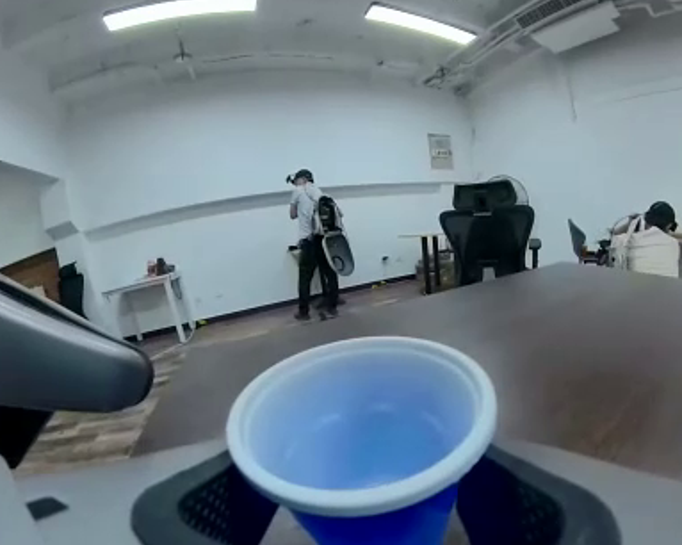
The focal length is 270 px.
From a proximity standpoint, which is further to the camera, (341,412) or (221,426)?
(221,426)

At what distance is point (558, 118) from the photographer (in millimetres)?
2481

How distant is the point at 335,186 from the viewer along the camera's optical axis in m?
3.425

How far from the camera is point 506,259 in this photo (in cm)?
134.9

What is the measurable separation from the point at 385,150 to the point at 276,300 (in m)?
2.479

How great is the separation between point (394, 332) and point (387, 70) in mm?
4200

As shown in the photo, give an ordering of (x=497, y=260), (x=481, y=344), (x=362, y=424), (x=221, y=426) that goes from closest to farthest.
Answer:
(x=362, y=424)
(x=221, y=426)
(x=481, y=344)
(x=497, y=260)

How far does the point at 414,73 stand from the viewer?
3.425 metres

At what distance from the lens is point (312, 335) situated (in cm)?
32.8

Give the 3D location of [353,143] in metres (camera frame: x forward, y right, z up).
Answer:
(3.411, 0.139, 1.701)

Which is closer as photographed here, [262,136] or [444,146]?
[262,136]

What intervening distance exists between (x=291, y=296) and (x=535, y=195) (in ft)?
11.490

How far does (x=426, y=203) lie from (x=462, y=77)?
6.834 feet

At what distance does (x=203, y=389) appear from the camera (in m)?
0.231

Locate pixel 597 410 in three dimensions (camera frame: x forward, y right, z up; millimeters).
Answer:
(111, 159, -83)

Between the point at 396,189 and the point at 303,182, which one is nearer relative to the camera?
the point at 303,182

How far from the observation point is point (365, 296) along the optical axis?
11.138 feet

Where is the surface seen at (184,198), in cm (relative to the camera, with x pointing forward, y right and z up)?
(295.8, -183.1, 88.3)

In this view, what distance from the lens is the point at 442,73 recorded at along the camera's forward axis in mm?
3096

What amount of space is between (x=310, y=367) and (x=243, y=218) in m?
3.410

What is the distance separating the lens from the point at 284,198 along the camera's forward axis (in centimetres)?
331.7

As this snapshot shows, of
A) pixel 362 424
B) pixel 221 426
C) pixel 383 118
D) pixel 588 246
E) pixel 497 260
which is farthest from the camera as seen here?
pixel 383 118

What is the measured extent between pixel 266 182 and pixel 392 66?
7.238 feet
